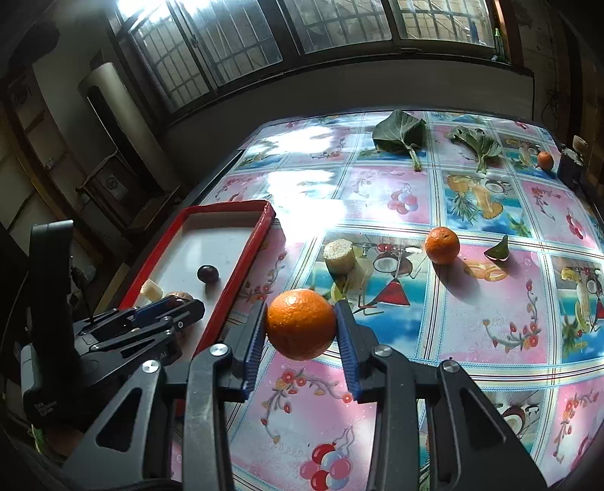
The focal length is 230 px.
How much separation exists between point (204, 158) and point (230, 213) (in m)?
1.546

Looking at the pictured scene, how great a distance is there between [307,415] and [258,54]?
171.9 centimetres

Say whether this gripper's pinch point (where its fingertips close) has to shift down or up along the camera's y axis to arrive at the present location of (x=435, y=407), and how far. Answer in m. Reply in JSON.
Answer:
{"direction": "down", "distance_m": 0.019}

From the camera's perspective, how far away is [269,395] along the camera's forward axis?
17.1 cm

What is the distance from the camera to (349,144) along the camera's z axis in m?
0.407

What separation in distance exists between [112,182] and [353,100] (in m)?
1.622

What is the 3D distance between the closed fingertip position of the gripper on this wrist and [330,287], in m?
0.100

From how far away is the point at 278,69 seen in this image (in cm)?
107.7

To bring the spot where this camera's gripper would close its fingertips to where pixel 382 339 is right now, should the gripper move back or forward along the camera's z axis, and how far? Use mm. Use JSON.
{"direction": "forward", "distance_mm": 46}

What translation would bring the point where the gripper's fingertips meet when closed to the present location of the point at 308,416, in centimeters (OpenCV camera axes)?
(0.7, 9.7, 2.1)

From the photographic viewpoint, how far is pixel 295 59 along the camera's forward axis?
1.012 m

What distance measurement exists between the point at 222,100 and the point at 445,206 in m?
1.482

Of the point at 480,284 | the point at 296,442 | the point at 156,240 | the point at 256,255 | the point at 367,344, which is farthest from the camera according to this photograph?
the point at 156,240

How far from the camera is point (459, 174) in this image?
0.266m

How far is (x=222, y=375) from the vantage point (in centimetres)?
6.8

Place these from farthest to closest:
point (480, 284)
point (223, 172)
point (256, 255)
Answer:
1. point (223, 172)
2. point (256, 255)
3. point (480, 284)

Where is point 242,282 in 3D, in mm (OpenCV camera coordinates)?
(-67, 39, 267)

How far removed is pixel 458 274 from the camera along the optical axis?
0.603 feet

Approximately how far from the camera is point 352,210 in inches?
11.16

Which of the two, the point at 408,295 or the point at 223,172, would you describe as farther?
the point at 223,172

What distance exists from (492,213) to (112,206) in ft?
6.037

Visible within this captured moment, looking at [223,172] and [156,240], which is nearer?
[156,240]

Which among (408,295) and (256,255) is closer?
(408,295)

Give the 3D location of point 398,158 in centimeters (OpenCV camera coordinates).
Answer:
(16.1, -14.5, 33.1)

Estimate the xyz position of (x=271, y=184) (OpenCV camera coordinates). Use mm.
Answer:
(-48, -113, 394)

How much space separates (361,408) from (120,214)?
176.5 centimetres

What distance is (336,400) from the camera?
0.504ft
